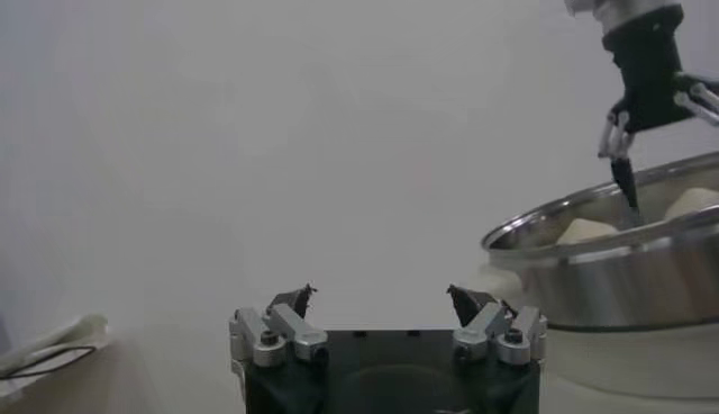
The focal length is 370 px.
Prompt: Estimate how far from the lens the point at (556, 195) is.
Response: Close to 67.3 centimeters.

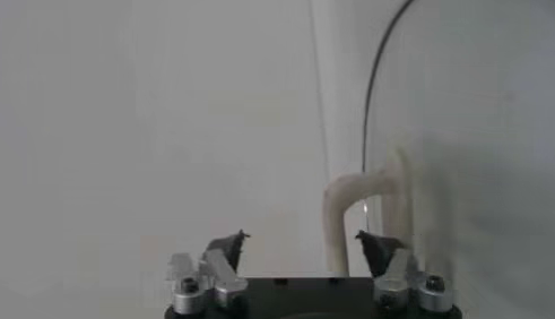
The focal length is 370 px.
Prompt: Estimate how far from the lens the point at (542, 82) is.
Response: Close to 14.1 centimeters.

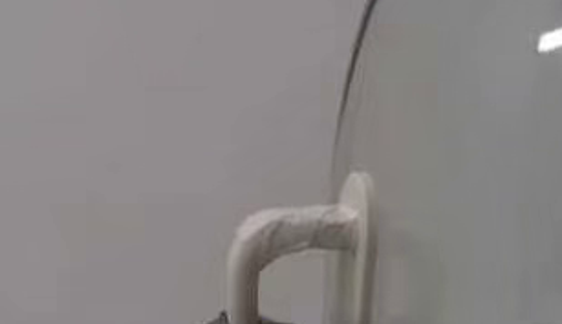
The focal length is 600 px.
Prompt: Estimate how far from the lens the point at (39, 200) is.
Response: Close to 55.7 centimeters.

